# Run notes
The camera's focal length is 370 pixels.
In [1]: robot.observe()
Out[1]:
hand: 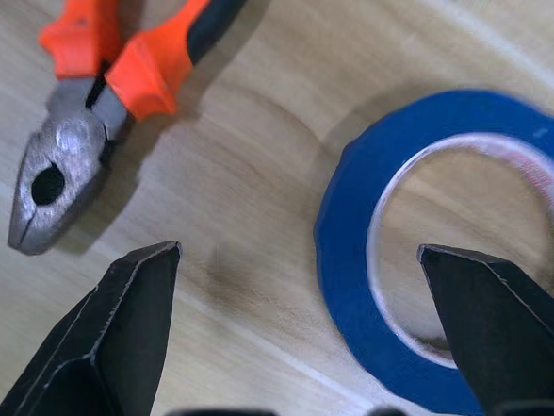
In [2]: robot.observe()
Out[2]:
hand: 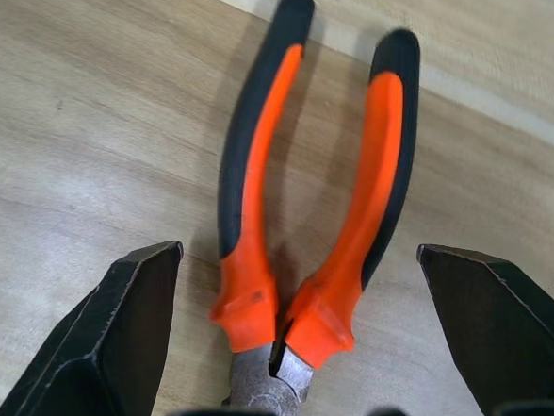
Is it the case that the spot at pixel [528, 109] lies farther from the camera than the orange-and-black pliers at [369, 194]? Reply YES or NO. YES
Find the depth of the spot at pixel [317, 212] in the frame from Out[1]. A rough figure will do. 13 cm
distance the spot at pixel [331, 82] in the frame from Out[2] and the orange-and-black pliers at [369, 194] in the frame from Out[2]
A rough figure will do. 5 cm
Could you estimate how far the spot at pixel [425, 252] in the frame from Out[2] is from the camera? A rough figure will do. 10 cm
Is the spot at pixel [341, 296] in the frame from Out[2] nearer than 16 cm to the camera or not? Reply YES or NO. YES
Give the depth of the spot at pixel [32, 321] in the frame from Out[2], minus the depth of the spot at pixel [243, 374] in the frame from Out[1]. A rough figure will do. -2 cm
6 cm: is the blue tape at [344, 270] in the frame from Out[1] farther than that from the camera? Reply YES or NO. YES
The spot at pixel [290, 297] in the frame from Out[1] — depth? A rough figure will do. 13 cm
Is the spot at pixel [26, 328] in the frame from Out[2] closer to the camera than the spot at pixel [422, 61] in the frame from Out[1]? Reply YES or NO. YES
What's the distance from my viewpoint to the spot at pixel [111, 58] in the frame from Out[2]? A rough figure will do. 12 cm
